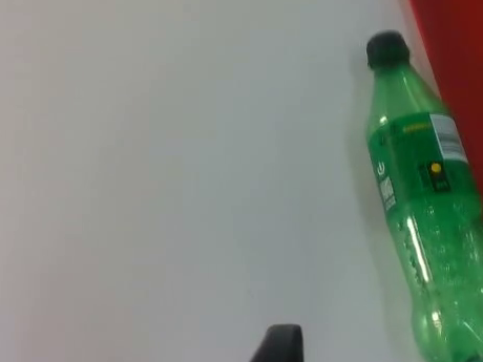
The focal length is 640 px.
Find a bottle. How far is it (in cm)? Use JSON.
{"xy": [467, 322], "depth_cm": 36.2}
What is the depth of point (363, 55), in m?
0.504
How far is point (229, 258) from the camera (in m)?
0.420
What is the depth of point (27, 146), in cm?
45.6
